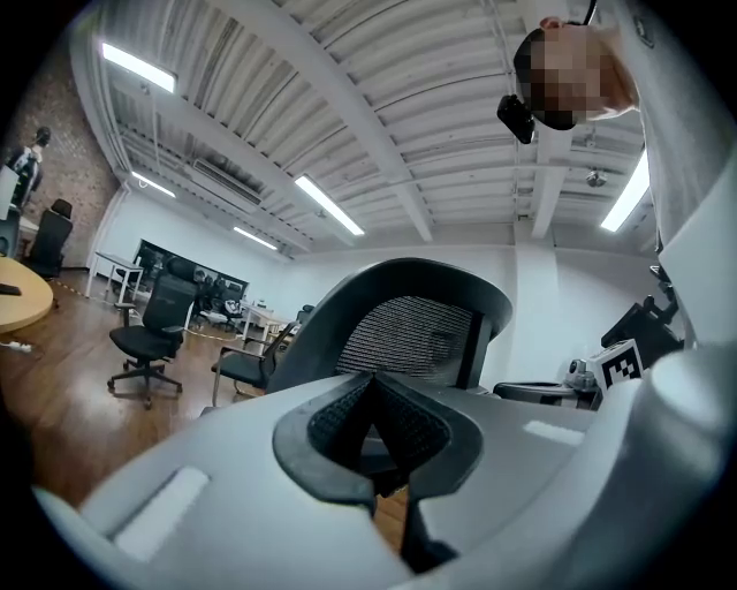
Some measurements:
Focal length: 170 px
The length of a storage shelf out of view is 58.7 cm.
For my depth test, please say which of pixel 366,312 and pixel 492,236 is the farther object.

pixel 492,236

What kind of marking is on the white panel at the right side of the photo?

It has a black and white square marker pattern, like a printed tracking tag.

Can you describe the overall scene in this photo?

This is a wide, fisheye view of a bright office or workshop with a wooden floor, white walls and an exposed white ceiling. Several dark chairs and some tables stand around the room, and the gripper fills the foreground. A person with a blurred face leans in at the upper right.

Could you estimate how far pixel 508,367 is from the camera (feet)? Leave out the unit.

5.2

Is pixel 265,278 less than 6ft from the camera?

no

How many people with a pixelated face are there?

There is one person with a pixelated face.

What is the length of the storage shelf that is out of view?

The storage shelf is 58.7 cm long.

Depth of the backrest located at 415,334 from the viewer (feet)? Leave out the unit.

0.5

